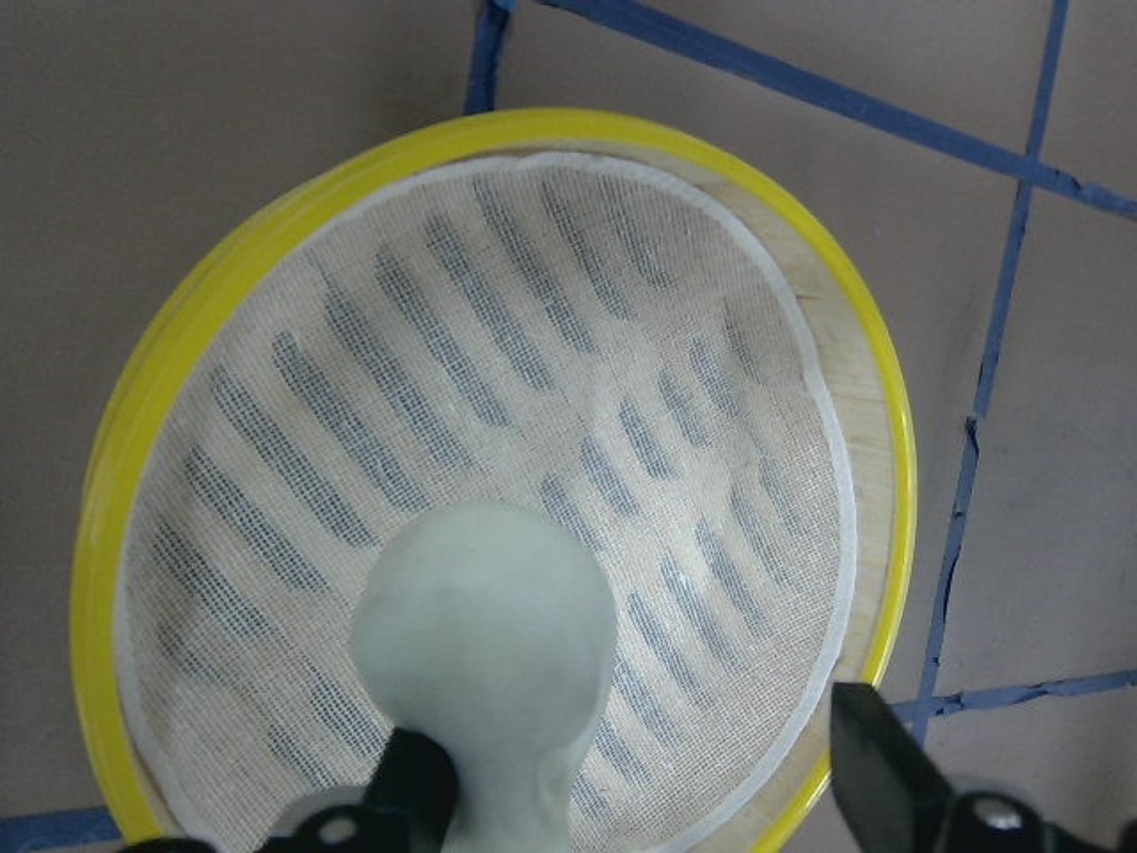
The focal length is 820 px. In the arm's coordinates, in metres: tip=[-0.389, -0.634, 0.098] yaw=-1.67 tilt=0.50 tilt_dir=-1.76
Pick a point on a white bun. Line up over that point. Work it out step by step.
White bun: pixel (491, 667)
Where the gripper would land: (582, 680)
Offset right in the image ~ -0.021 m
Offset up in the image ~ 0.009 m
Image right, in the arm's axes = (cos(yaw), sin(yaw)) = (cos(-1.67), sin(-1.67)) = (-0.099, -0.995)
Image up, in the arm's axes = (-sin(yaw), cos(yaw)) = (0.995, -0.099)
Move = offset right * image right + offset up * image up = -0.021 * (-0.099, -0.995) + 0.009 * (0.995, -0.099) = (0.011, 0.020) m
Goal = tip + move = (-0.389, -0.634) + (0.011, 0.020) = (-0.378, -0.614) m
Length of the move = sqrt(0.011**2 + 0.020**2) = 0.023 m
Lined up already (within 0.02 m)? 0.023 >= 0.02, so no
